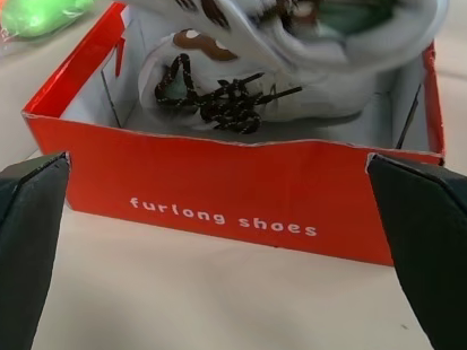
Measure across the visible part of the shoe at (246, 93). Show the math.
Physical size ≈ 12.9 cm
Endpoints: (142, 67), (340, 117)
Apparent size = √((340 - 142)² + (117 - 67)²) = 204 px
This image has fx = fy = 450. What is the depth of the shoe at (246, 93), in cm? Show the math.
Depth = focal length × physical size / apparent size = 450 × 12.9 / 204 = 28.5 cm
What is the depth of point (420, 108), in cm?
20.9
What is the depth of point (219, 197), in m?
0.213
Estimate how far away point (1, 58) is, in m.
0.412
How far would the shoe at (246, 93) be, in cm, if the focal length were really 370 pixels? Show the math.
Depth = focal length × physical size / apparent size = 370 × 12.9 / 204 = 23.4 cm
